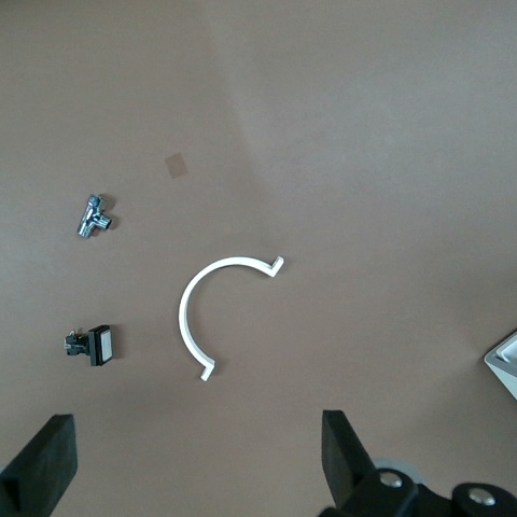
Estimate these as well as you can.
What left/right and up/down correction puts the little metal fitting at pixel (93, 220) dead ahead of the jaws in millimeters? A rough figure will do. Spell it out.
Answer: one hundred seventy-two millimetres left and eighty-five millimetres up
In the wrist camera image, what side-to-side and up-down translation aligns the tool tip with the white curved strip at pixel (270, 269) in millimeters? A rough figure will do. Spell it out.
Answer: sixty-eight millimetres right and eighteen millimetres up
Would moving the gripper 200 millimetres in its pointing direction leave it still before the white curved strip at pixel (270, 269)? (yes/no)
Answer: yes
